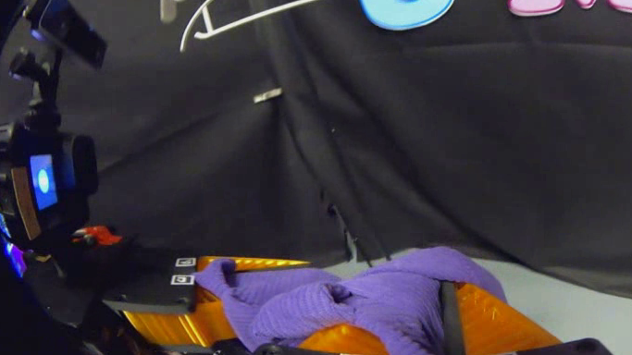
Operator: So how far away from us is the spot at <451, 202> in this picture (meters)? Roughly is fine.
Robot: I'd estimate 0.81 m.
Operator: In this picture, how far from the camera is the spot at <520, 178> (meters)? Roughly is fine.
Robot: Maybe 0.58 m.
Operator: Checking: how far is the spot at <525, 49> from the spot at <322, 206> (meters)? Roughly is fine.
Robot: My estimate is 1.01 m.
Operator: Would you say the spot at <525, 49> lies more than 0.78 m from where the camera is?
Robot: No.
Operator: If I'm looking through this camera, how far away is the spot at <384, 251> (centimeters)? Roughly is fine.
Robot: About 119 cm from the camera.
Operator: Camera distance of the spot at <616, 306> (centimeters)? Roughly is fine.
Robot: Estimated at 45 cm.
